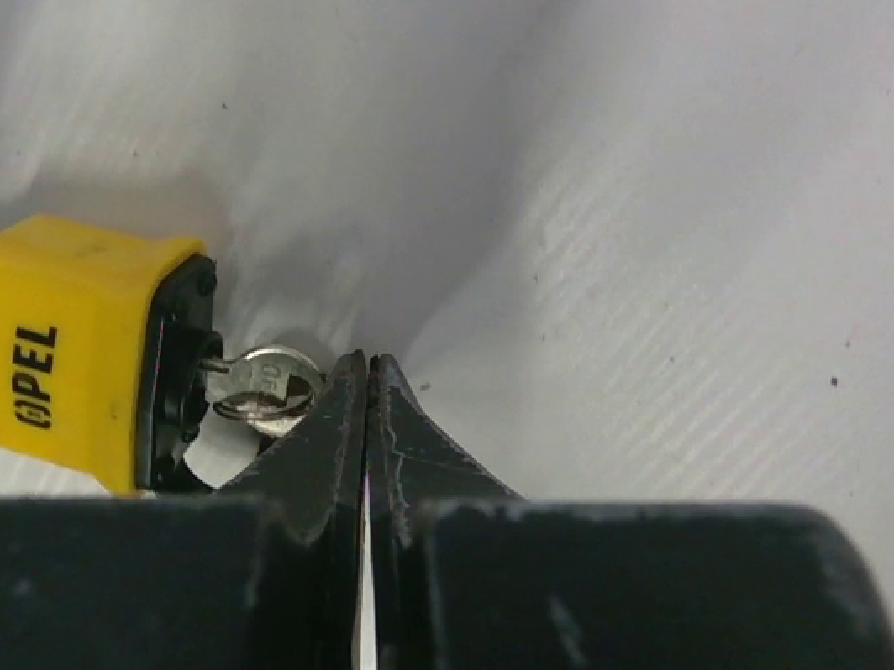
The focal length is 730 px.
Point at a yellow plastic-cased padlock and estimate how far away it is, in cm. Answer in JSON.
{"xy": [93, 296], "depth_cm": 12.1}
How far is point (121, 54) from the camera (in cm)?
13.7
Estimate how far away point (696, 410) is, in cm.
15.1
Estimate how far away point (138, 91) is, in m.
0.139
